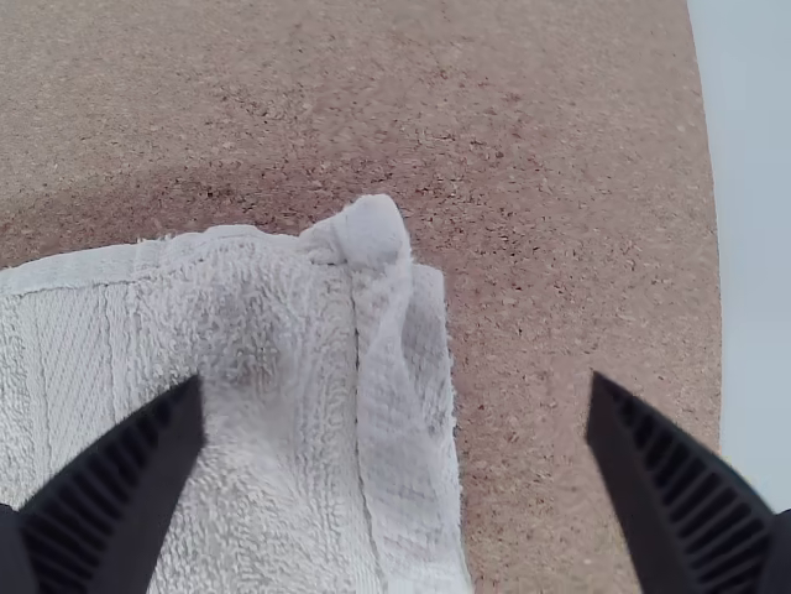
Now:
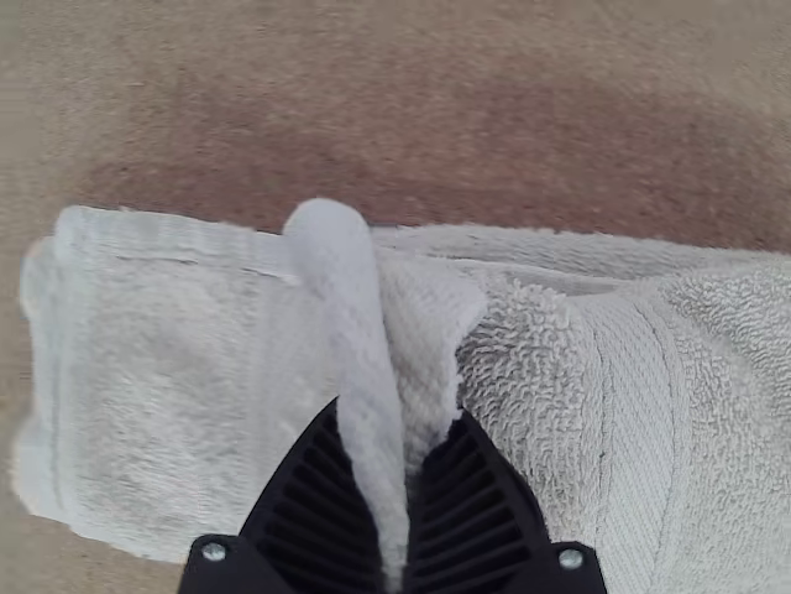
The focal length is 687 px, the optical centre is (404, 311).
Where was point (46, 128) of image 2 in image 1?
out of view
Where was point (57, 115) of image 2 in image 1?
out of view
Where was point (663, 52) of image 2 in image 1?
out of view
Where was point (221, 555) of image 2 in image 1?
out of view
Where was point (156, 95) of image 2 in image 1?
out of view
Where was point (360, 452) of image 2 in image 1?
out of view
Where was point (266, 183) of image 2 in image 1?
out of view
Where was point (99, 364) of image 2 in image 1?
out of view
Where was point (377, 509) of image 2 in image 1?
out of view
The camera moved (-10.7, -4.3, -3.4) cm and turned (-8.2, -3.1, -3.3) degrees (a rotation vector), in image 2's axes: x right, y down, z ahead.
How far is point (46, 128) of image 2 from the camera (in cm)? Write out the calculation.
Match in image 1: out of view, so can't triangulate
Depth ≈ 18.5 cm
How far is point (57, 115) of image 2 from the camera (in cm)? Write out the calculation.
Match in image 1: out of view, so can't triangulate
Depth ≈ 18.5 cm
